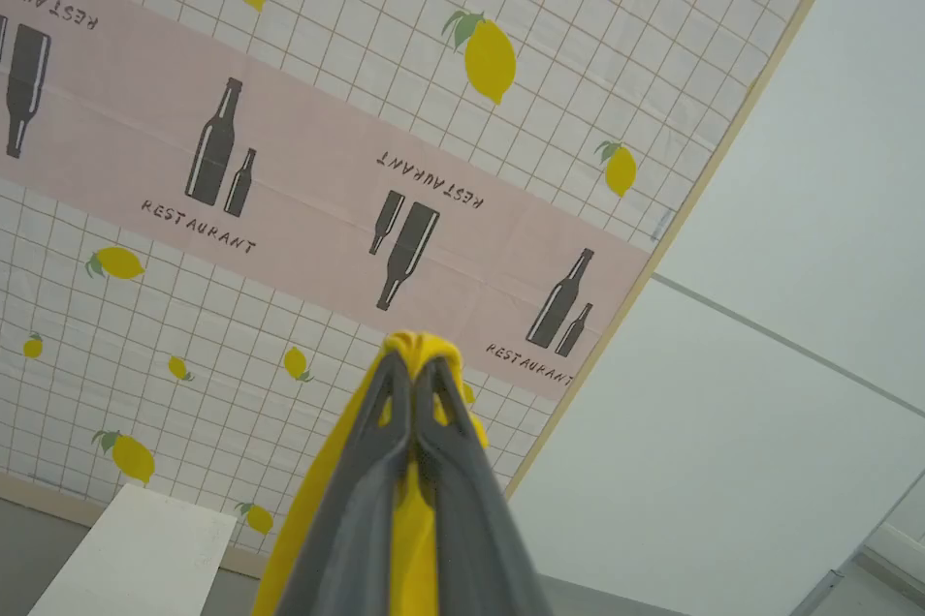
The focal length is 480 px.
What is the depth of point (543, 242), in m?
0.775
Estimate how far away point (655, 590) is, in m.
1.324
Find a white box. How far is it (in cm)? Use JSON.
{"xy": [114, 613], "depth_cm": 68.4}
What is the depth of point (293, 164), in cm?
71.3
